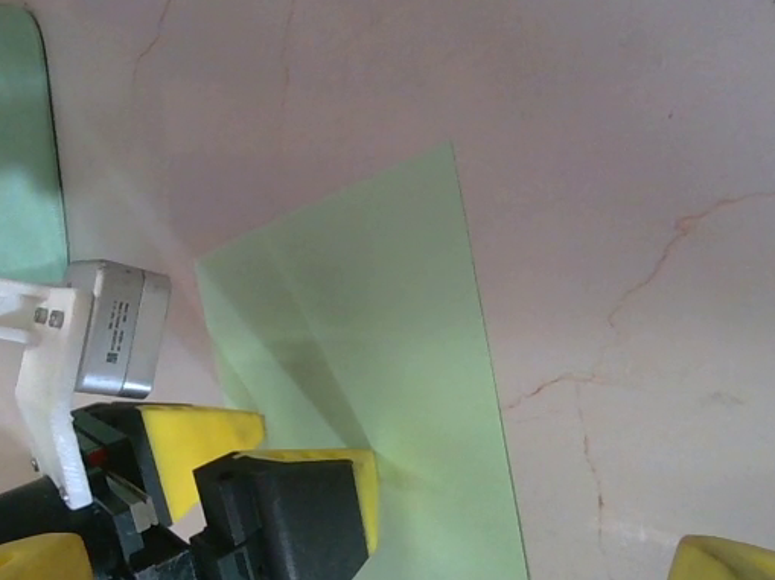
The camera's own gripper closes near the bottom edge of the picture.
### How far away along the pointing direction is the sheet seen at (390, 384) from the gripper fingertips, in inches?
4.9

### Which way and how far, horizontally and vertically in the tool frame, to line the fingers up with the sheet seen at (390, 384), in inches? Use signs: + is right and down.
0.2, 1.5

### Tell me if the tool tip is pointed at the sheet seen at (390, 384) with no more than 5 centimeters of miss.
Yes.

